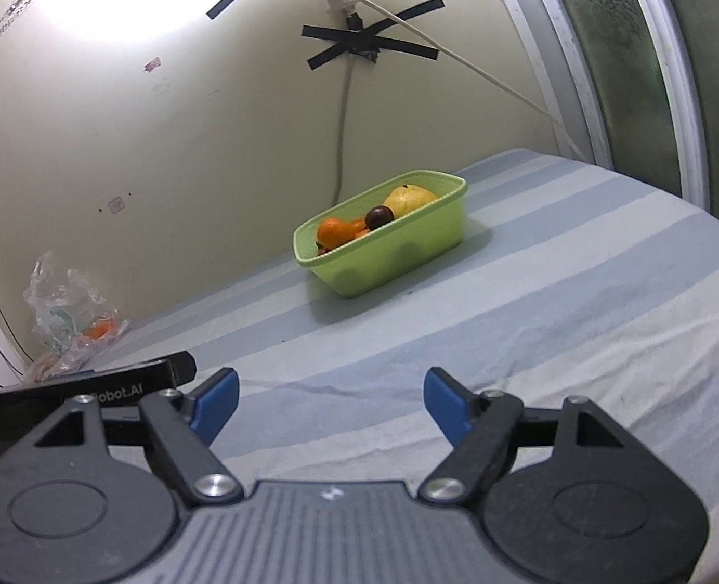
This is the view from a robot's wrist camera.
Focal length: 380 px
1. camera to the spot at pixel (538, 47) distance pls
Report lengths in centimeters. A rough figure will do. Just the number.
43
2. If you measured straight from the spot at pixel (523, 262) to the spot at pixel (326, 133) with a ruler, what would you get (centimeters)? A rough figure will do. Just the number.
39
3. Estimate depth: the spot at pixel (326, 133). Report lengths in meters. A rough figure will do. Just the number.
0.54
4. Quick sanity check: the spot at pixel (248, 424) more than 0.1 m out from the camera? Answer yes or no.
yes
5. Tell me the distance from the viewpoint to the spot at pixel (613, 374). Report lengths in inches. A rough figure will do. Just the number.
6
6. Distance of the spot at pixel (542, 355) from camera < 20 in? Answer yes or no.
yes
